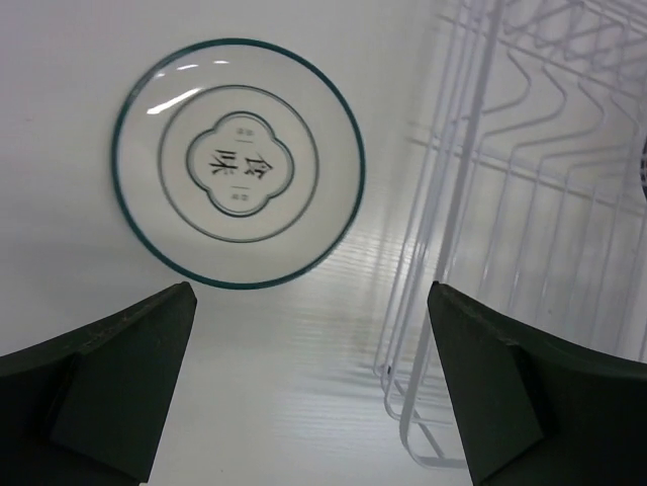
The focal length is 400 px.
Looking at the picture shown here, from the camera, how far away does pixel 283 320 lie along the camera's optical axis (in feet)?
1.007

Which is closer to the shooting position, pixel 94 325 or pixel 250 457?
pixel 94 325

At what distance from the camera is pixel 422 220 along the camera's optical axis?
0.333m

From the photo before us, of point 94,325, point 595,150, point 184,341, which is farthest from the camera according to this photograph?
point 595,150

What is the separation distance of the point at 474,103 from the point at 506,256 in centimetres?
13.7

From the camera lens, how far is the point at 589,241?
0.372 metres

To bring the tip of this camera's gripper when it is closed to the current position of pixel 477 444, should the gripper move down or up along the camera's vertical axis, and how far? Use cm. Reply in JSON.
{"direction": "down", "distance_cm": 3.4}

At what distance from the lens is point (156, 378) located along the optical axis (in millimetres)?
116

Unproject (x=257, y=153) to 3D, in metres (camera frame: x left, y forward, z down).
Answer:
(0.053, 0.302, -0.069)

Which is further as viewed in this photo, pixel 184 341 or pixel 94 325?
pixel 184 341

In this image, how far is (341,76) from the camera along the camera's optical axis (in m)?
0.316

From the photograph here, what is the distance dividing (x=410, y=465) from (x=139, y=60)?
383 mm

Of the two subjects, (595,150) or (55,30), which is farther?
(595,150)

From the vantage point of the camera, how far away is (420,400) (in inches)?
13.10

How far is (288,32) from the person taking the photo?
1.005 ft

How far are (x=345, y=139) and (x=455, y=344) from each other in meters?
0.229

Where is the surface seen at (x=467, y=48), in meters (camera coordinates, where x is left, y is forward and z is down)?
(-0.122, 0.341, -0.169)

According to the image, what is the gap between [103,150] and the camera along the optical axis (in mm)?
278

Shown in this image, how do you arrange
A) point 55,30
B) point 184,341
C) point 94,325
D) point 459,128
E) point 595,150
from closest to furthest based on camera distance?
1. point 94,325
2. point 184,341
3. point 55,30
4. point 459,128
5. point 595,150

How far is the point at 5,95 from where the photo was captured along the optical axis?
26.4 centimetres

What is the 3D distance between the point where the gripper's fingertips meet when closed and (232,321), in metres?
0.167

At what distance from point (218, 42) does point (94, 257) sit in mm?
181

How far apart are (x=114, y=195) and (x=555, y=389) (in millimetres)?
291

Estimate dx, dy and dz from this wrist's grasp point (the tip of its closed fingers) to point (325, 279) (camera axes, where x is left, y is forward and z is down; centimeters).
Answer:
(-0.5, 16.5, 1.0)

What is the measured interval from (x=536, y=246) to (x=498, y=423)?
310 mm

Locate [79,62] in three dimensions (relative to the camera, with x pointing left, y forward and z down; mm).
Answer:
(174, 274, -127)

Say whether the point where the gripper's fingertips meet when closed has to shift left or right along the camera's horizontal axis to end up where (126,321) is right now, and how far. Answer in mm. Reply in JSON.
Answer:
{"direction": "left", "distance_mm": 46}
